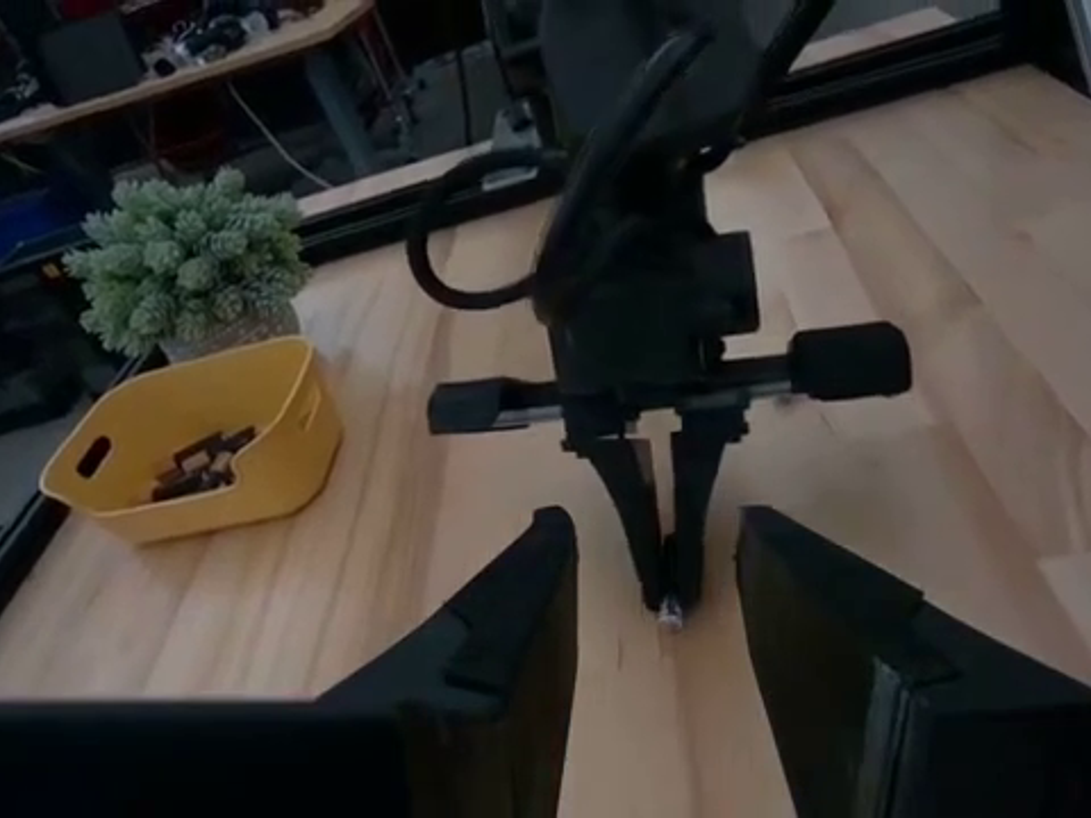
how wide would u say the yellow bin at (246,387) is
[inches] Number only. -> 6.4
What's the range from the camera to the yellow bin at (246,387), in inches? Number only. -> 18.1
